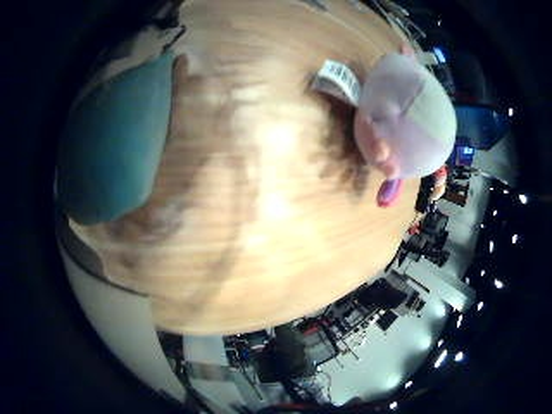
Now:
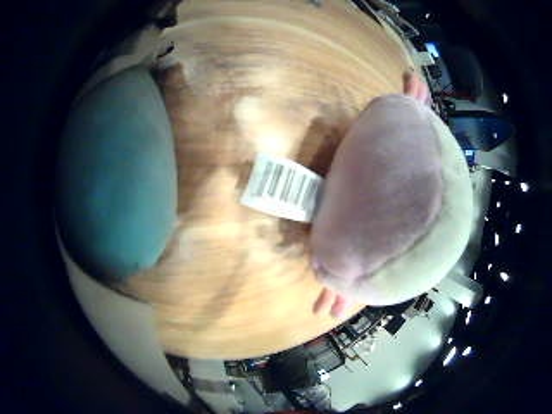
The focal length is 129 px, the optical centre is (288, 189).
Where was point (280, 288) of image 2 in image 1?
[319, 196]
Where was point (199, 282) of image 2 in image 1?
[244, 165]
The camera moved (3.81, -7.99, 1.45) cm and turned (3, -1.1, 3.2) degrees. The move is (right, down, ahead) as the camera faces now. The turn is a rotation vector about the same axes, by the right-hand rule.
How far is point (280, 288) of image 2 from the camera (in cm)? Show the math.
Same point in image 1: (319, 196)
Lens distortion: too large to triangulate
Depth by eye: about 10.1 cm
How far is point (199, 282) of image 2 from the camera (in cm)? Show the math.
Same point in image 1: (244, 165)
Lens distortion: too large to triangulate
Depth by eye: about 7.1 cm
